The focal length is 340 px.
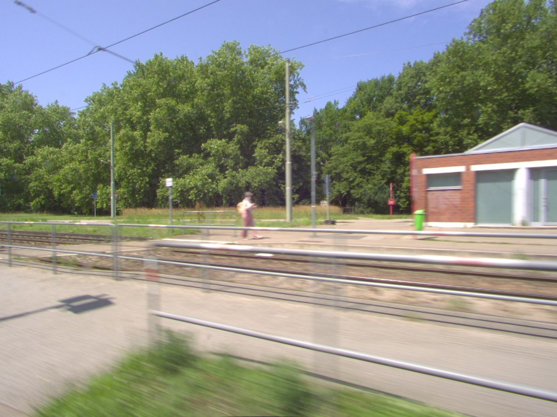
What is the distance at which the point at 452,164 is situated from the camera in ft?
54.0

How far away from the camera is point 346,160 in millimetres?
42517

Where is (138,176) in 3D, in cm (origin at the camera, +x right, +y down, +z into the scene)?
(-1810, -394, 4326)

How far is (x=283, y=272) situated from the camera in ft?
23.8

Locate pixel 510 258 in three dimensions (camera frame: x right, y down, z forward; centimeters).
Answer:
(547, 115, 841)

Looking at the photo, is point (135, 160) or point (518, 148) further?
point (135, 160)

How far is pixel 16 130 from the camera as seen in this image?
62750mm

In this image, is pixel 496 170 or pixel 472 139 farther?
pixel 472 139

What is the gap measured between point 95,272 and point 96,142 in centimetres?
4968

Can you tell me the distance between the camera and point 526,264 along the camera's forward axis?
809 centimetres

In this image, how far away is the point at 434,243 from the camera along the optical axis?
1086 cm

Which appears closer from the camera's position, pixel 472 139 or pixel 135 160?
pixel 472 139

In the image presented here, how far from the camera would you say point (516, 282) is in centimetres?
648

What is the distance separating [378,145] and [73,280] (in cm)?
4244

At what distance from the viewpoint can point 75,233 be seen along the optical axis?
58.0 ft

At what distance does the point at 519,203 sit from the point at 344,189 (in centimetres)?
2638

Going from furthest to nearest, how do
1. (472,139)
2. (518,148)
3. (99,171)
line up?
(99,171) > (472,139) > (518,148)

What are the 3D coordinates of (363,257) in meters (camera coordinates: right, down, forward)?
(2.31, 1.29, 9.46)

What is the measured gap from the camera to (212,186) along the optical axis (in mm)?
41150

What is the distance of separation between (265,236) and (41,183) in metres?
64.4

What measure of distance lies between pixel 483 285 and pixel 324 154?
58.1 meters

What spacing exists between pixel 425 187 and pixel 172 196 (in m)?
30.9

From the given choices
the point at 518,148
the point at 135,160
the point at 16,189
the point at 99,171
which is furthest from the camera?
the point at 16,189
